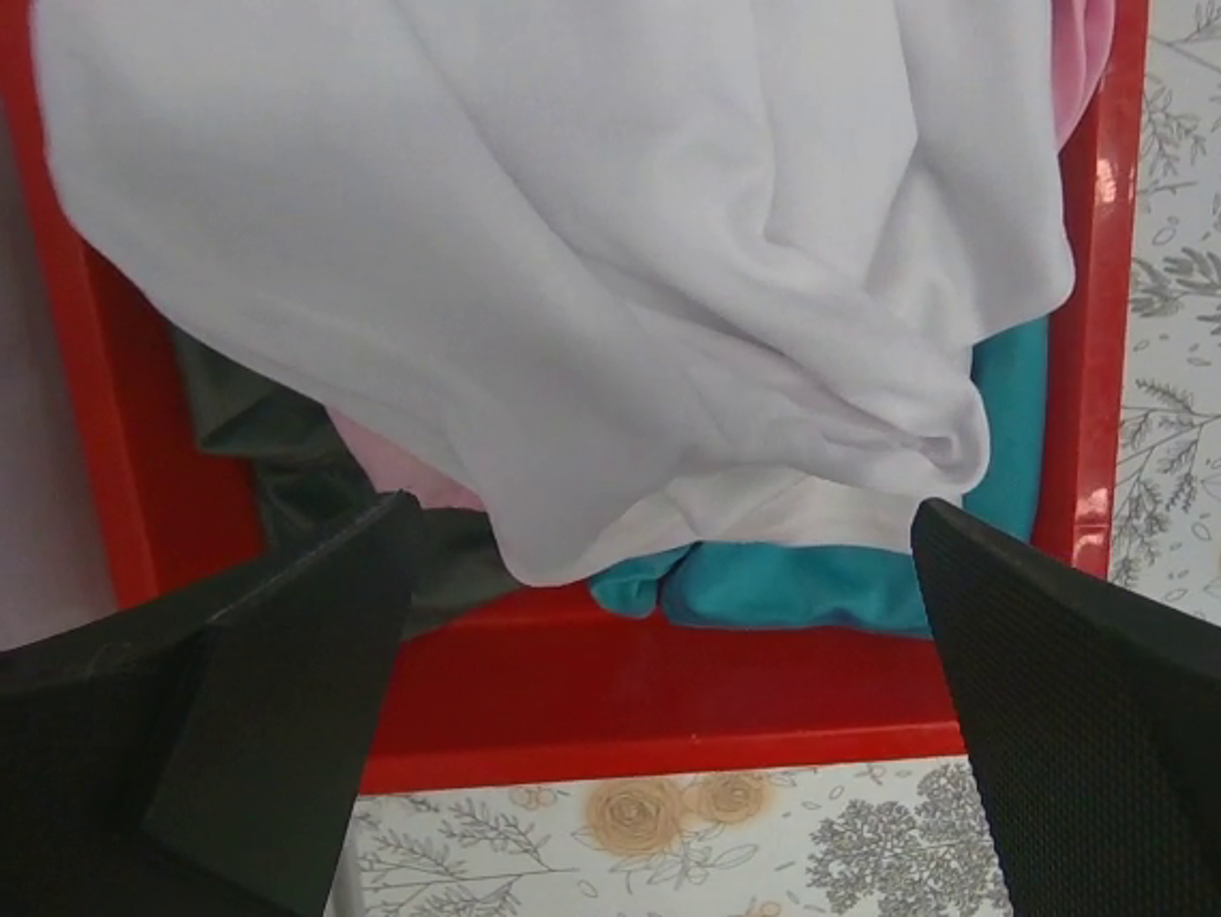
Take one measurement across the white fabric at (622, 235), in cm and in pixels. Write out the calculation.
Real size ≈ 22.7 cm
Edges: (88, 235), (1063, 235)
Apparent size = 1063 − 88 = 975 px
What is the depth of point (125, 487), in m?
0.231
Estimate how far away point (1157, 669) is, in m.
0.074
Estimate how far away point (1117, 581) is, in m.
0.334
